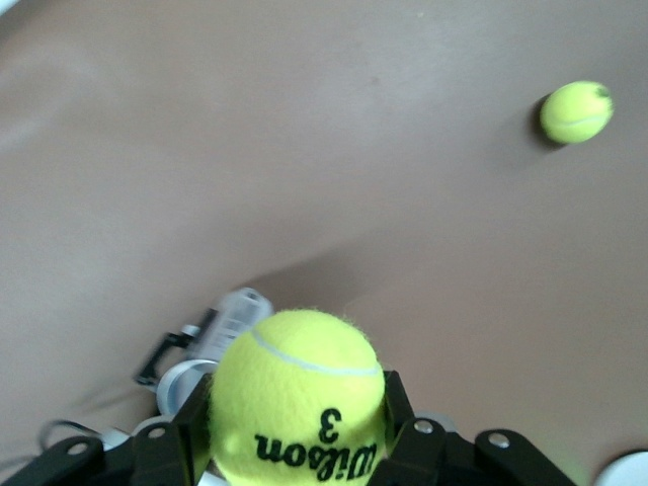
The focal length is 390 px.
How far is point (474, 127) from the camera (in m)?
0.491
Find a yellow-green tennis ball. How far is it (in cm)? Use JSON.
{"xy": [298, 397], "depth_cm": 11.5}
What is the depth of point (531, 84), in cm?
48.3
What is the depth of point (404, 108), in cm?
48.3
